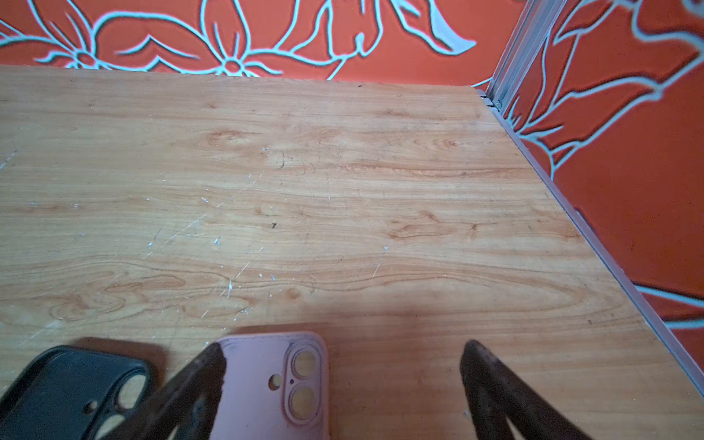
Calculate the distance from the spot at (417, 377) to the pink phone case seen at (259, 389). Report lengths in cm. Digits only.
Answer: 9.5
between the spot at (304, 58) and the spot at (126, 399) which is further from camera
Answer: spot at (304, 58)
